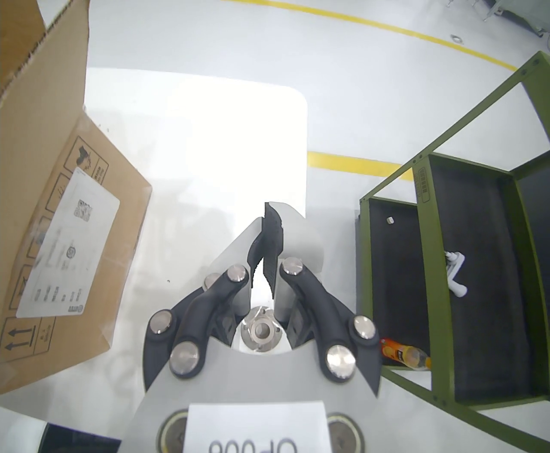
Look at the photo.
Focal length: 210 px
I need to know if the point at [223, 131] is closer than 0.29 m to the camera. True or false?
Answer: False.
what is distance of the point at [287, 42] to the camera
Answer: Its depth is about 1.41 m.
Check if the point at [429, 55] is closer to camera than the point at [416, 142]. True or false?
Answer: False.
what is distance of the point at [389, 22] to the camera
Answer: About 1.63 m from the camera.
